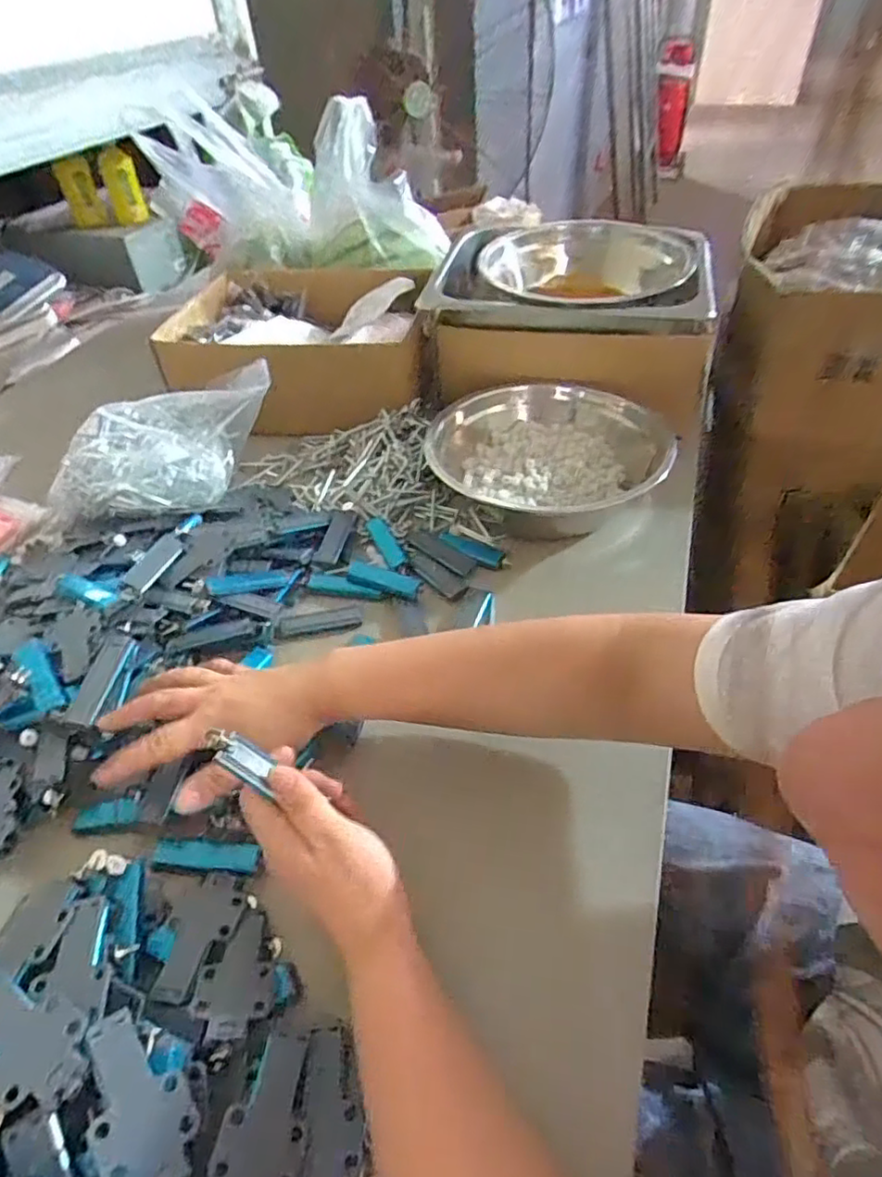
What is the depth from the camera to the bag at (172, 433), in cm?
70.9
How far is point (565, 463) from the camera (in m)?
0.671
